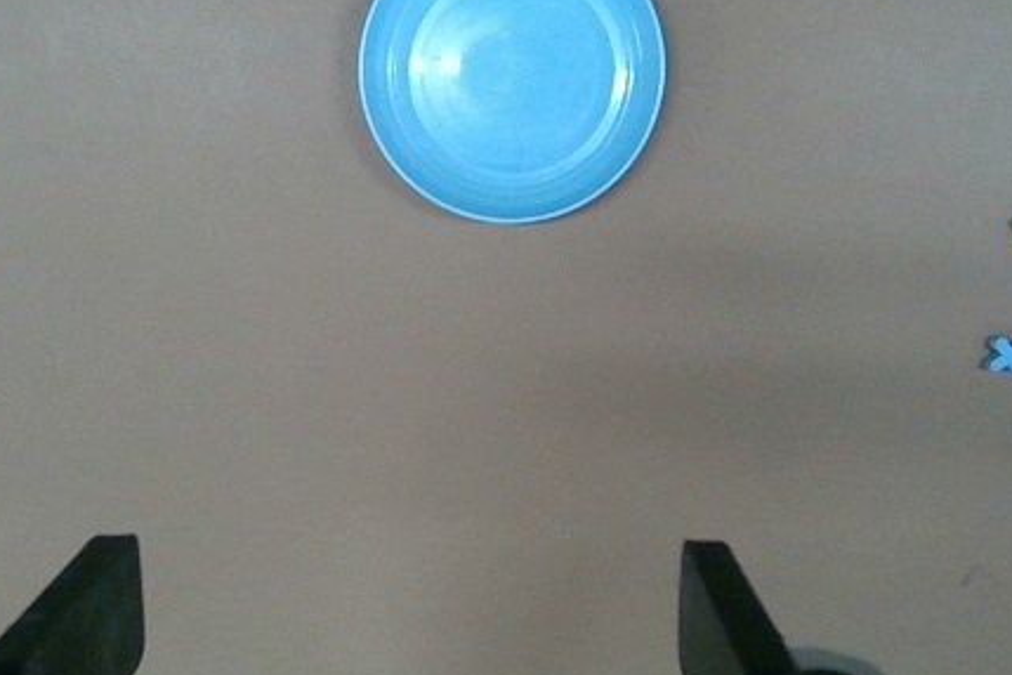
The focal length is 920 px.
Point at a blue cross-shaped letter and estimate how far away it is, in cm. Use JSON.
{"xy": [1008, 355], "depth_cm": 63.3}
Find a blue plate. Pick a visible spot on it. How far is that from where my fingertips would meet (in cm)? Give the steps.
Where the fingertips would meet: at (410, 591), depth ≈ 16.4 cm
Blue plate: at (515, 41), depth ≈ 61.2 cm
Forward = object depth - fingertip depth = 61.2 - 16.4 = 44.8 cm
Right of the fingertips ≈ 4.2 cm
Down from the fingertips ≈ -19.9 cm
Distance = sqrt(forward^2 + right^2 + down^2) = sqrt(44.8^2 + 4.2^2 + (-19.9)^2) = 49.2 cm
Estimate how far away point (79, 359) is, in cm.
65.3
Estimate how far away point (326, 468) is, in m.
0.659
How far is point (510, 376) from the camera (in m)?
0.647
